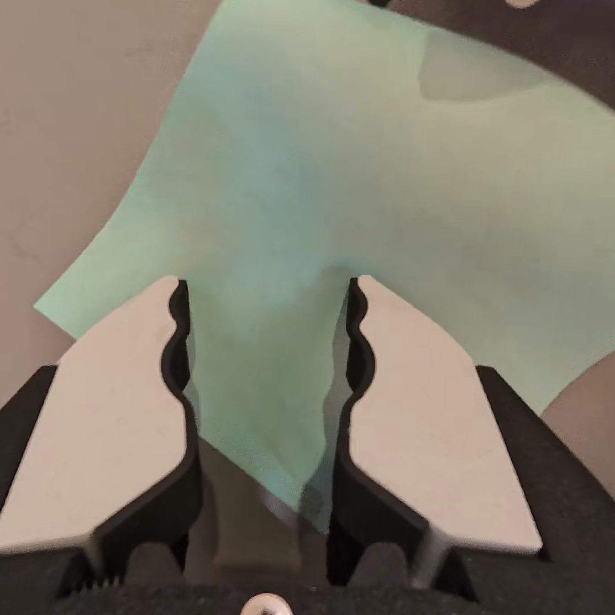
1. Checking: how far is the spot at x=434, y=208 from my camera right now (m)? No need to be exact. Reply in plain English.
The range from the camera to the spot at x=434, y=208 is 0.16 meters.
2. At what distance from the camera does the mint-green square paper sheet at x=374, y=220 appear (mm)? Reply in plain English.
From where the picture was taken, the mint-green square paper sheet at x=374, y=220 is about 158 millimeters away.
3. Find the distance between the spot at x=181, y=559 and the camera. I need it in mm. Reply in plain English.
The spot at x=181, y=559 has a depth from the camera of 129 millimeters.
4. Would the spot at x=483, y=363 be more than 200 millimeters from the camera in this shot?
No
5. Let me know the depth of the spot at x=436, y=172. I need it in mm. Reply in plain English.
The spot at x=436, y=172 has a depth from the camera of 164 millimeters.
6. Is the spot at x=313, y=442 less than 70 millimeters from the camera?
No
